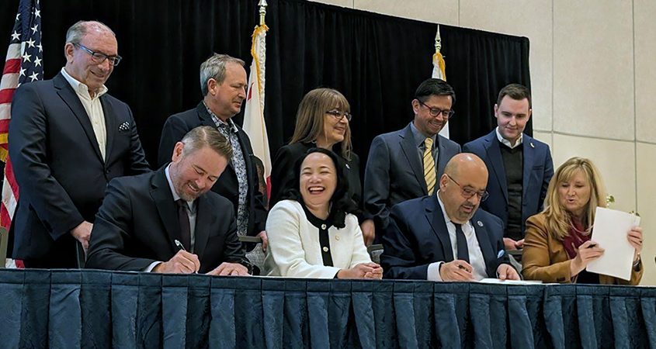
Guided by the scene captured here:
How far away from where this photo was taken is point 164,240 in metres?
3.07

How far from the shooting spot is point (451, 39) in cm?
639

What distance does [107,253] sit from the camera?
292 centimetres

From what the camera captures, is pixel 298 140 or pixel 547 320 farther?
pixel 298 140

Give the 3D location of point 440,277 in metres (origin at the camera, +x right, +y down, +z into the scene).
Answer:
(0.43, 0.39, 3.29)

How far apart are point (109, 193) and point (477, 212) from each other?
5.32 ft

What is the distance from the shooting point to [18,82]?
453 cm

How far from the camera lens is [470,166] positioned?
3650 mm

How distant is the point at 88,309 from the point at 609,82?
5.88m

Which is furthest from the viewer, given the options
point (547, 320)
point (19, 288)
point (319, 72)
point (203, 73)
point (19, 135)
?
point (319, 72)

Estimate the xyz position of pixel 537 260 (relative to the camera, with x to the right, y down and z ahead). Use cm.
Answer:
(92, 38, 379)

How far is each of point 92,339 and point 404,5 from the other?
15.2 feet

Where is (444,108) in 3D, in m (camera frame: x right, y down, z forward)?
(0.59, -0.33, 4.37)

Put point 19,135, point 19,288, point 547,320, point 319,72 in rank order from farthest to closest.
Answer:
point 319,72
point 19,135
point 547,320
point 19,288

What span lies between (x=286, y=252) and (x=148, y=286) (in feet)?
3.32

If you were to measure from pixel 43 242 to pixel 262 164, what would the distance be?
1355 millimetres

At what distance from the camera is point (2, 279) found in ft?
7.12

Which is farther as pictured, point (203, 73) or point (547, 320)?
point (203, 73)

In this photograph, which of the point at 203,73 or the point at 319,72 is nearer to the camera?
the point at 203,73

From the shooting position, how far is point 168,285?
2.33m

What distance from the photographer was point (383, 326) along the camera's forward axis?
2.56m

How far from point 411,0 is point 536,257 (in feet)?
10.3

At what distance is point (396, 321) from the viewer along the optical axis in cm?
258
